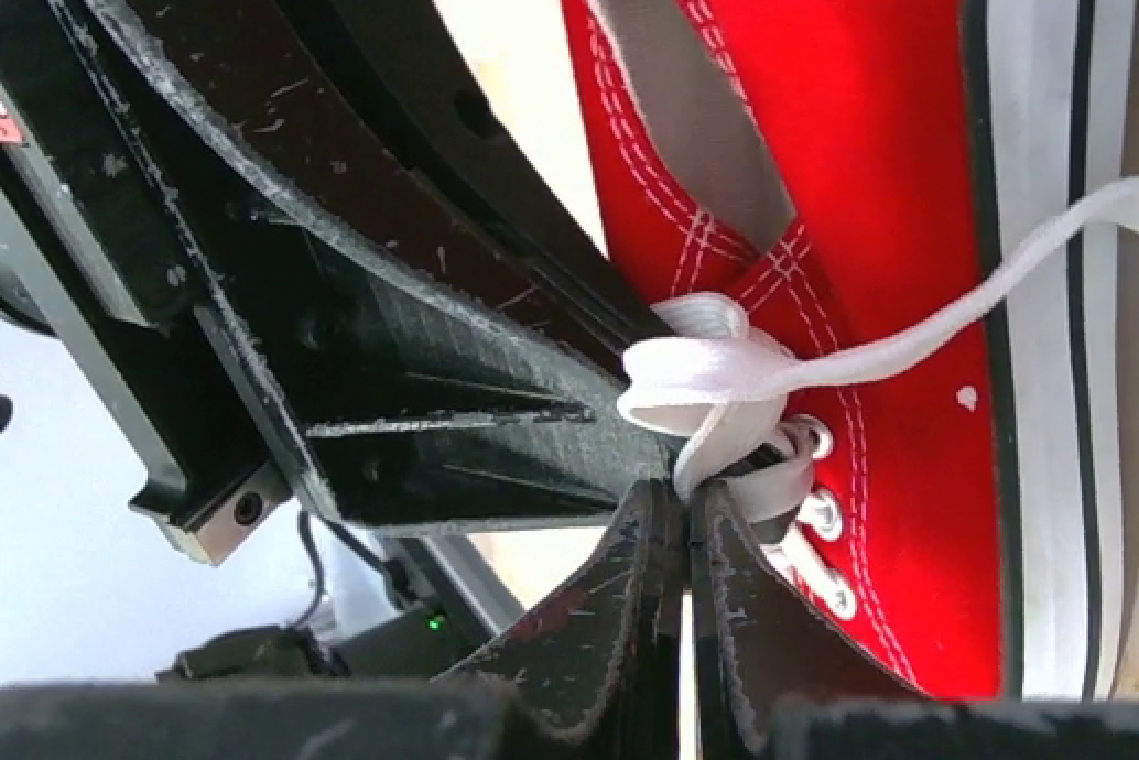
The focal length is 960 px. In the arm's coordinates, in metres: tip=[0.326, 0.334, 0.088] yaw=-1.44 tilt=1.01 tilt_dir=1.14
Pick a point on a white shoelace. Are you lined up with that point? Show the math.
White shoelace: pixel (719, 377)
Going straight down, the gripper lands at: (974, 385)
Offset right in the image ~ 0.007 m (as if seen from straight overhead; perspective puts the point's pixel left of the landing spot)
Offset up in the image ~ 0.021 m
Image right, in the arm's axes = (cos(yaw), sin(yaw)) = (cos(-1.44), sin(-1.44)) = (0.130, -0.991)
Image up, in the arm's axes = (-sin(yaw), cos(yaw)) = (0.991, 0.130)
Move = offset right * image right + offset up * image up = 0.007 * (0.130, -0.991) + 0.021 * (0.991, 0.130) = (0.022, -0.004) m
Goal = tip + move = (0.326, 0.334) + (0.022, -0.004) = (0.348, 0.330) m
Distance to move = sqrt(0.022**2 + (-0.004)**2) = 0.022 m
Lined up (within 0.02 m)? 0.022 >= 0.02, so no
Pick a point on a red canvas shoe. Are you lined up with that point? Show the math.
Red canvas shoe: pixel (822, 192)
Going straight down, the gripper lands at: (974, 385)
Offset right in the image ~ 0.017 m (as if seen from straight overhead; perspective puts the point's pixel left of the landing spot)
Offset up in the image ~ 0.049 m
Image right, in the arm's axes = (cos(yaw), sin(yaw)) = (cos(-1.44), sin(-1.44)) = (0.130, -0.991)
Image up, in the arm's axes = (-sin(yaw), cos(yaw)) = (0.991, 0.130)
Move = offset right * image right + offset up * image up = 0.017 * (0.130, -0.991) + 0.049 * (0.991, 0.130) = (0.051, -0.010) m
Goal = tip + move = (0.326, 0.334) + (0.051, -0.010) = (0.377, 0.324) m
Distance to move = sqrt(0.051**2 + (-0.010)**2) = 0.052 m
Lined up (within 0.02 m)? 0.052 >= 0.02, so no
